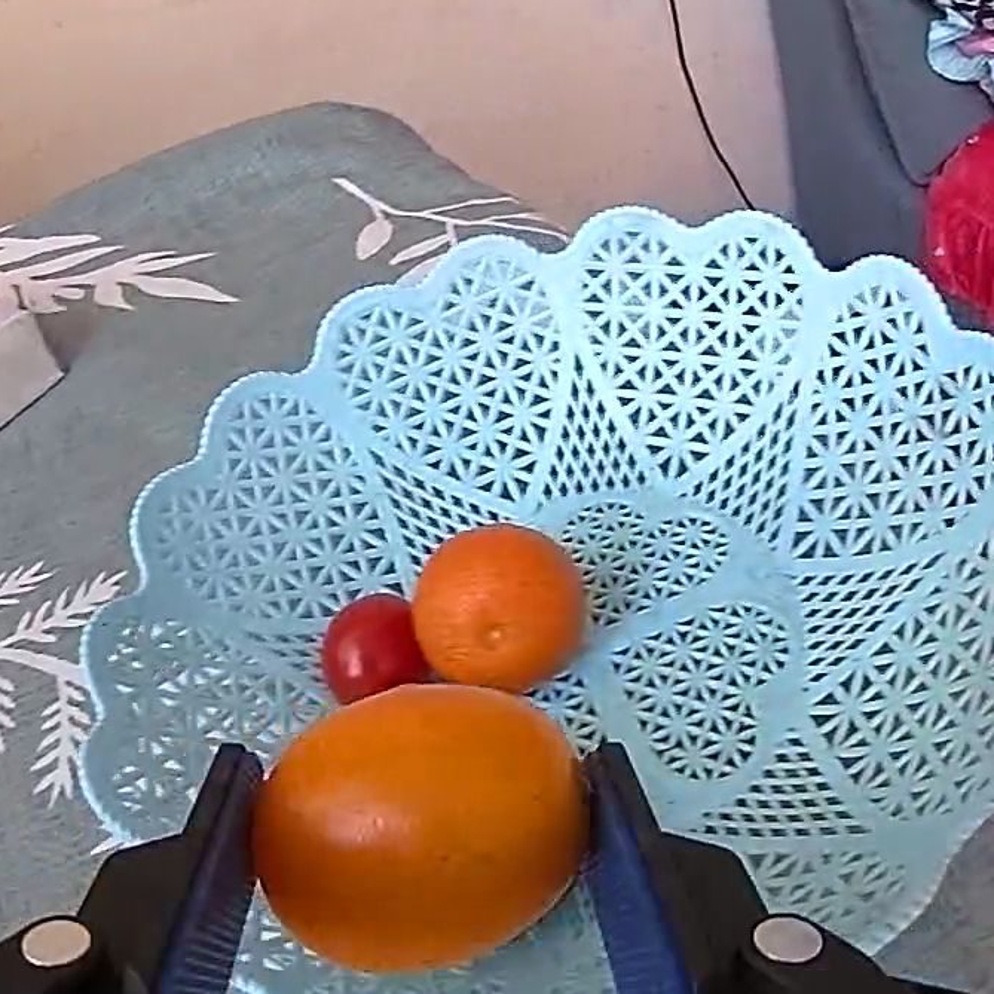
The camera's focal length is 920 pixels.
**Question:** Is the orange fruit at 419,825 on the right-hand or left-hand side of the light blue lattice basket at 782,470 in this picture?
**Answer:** left

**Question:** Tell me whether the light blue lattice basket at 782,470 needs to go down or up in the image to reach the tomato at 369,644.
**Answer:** down

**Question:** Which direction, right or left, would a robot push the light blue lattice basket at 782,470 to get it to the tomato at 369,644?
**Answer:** left

